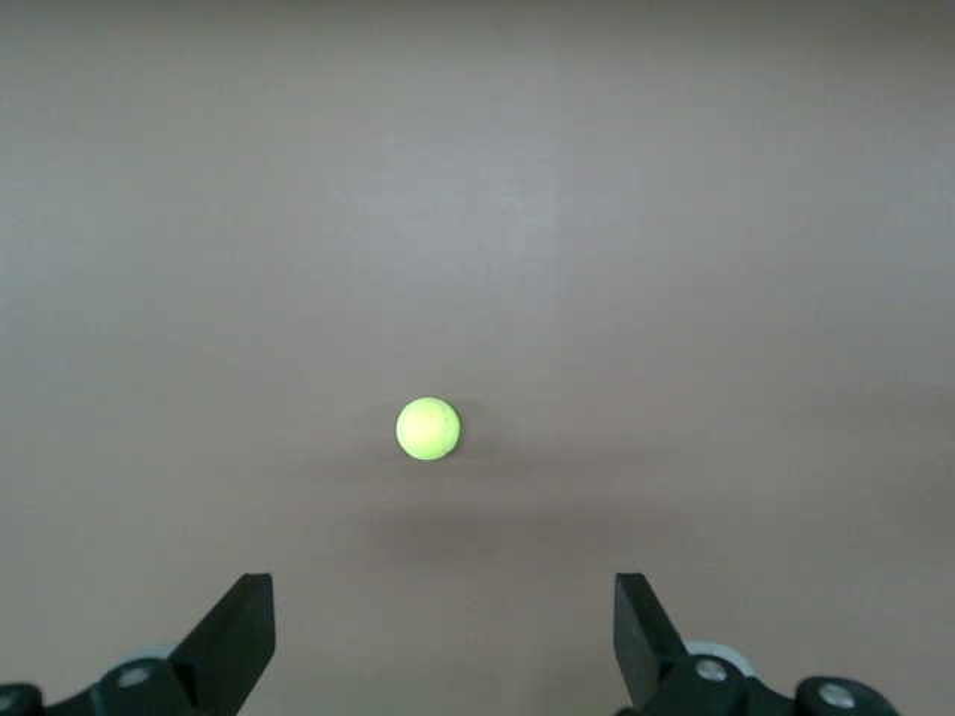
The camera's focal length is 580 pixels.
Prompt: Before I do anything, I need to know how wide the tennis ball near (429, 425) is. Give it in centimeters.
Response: 6.5cm.

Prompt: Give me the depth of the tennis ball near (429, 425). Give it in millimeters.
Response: 593mm.

